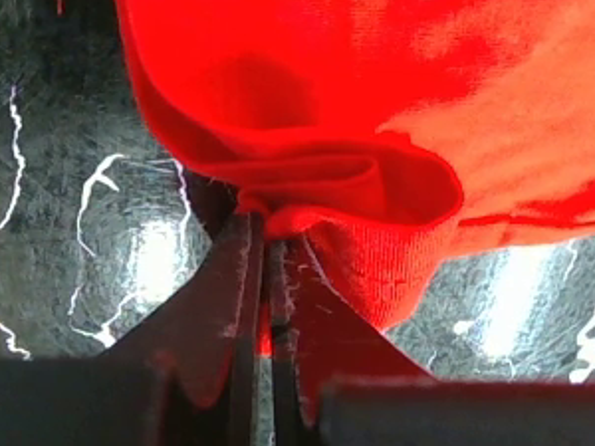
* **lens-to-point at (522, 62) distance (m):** 0.163
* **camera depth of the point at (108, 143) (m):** 0.153
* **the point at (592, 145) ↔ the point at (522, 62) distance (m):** 0.044
